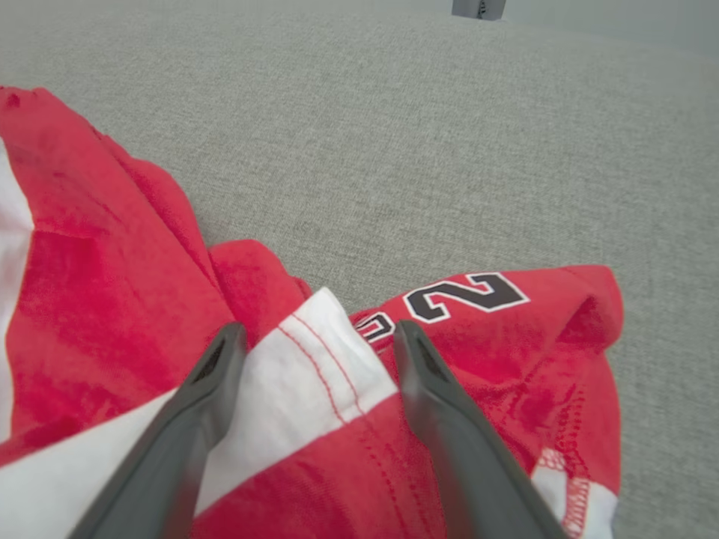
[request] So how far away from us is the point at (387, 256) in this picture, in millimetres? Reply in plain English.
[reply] The z-distance from the camera to the point at (387, 256) is 149 millimetres.
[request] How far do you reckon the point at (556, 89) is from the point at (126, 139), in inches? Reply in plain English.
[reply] The 3D distance between the point at (556, 89) and the point at (126, 139) comes to 9.2 inches.
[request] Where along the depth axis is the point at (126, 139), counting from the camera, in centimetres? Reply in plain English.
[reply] The camera is separated from the point at (126, 139) by 19.0 centimetres.
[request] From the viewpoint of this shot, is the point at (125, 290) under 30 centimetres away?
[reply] yes
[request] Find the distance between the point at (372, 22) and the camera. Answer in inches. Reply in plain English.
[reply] The depth of the point at (372, 22) is 10.9 inches.
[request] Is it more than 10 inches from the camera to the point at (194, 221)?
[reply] no
